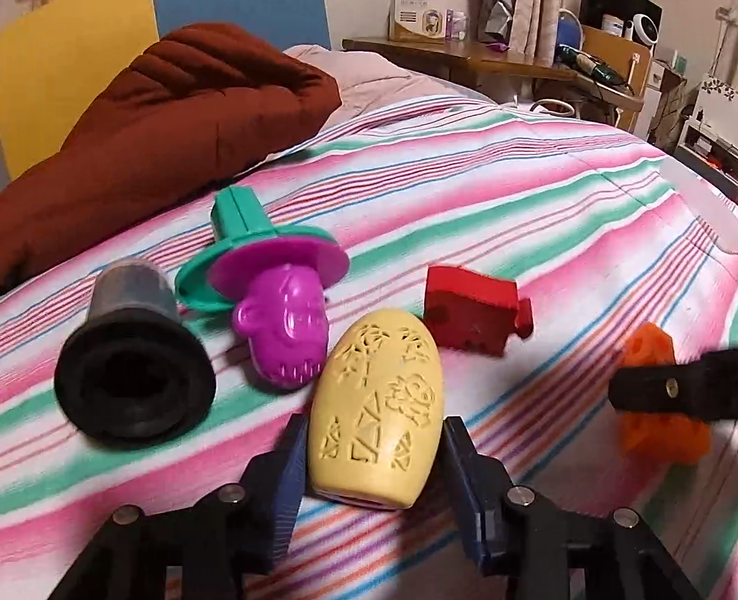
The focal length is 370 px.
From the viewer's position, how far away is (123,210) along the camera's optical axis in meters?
0.204

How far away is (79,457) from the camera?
10.6 centimetres

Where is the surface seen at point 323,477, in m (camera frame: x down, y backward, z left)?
(0.052, -0.098, 0.014)

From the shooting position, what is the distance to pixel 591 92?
1.163 m

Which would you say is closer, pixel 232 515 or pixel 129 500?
pixel 232 515

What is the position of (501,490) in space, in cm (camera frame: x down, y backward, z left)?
(4.6, -7.5, -3.2)

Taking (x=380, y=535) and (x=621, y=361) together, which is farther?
(x=621, y=361)

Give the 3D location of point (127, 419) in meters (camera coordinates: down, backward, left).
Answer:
(0.041, -0.106, 0.088)

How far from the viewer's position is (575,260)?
19.8cm

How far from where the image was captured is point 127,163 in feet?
0.643

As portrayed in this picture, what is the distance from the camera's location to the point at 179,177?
215 mm

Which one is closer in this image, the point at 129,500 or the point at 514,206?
the point at 129,500

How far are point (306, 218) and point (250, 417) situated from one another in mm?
129

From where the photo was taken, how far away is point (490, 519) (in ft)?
0.220

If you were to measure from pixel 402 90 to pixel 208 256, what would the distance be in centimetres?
38.7

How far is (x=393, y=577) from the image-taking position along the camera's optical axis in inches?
3.45

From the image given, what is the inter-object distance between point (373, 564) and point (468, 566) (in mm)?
30

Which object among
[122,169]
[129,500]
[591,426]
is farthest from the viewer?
[122,169]

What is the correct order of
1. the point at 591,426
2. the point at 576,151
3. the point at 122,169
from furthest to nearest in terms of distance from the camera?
the point at 576,151 > the point at 122,169 > the point at 591,426

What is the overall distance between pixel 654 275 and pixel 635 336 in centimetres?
9.7

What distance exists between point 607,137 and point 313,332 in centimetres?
51.2

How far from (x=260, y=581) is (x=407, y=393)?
0.256ft

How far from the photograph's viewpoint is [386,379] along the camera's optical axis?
0.373ft
